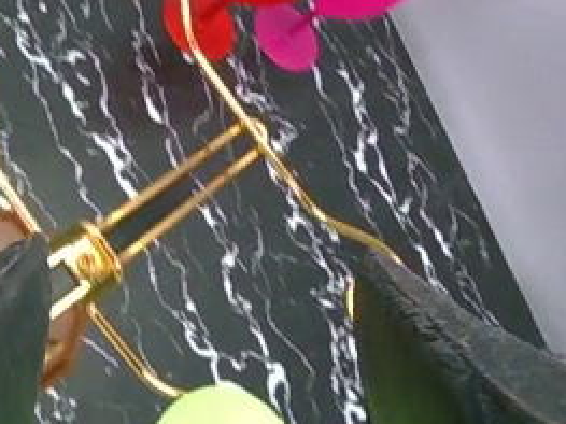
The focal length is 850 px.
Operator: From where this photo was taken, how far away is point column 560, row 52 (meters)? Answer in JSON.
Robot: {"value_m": 0.840}
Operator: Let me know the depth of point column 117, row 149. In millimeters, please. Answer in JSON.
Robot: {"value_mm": 663}
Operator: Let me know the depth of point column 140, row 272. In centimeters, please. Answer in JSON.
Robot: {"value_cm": 64.2}
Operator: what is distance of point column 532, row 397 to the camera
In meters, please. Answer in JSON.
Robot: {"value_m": 0.085}
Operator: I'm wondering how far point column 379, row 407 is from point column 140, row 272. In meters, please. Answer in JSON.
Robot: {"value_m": 0.528}
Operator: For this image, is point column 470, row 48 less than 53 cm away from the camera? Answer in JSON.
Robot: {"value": false}
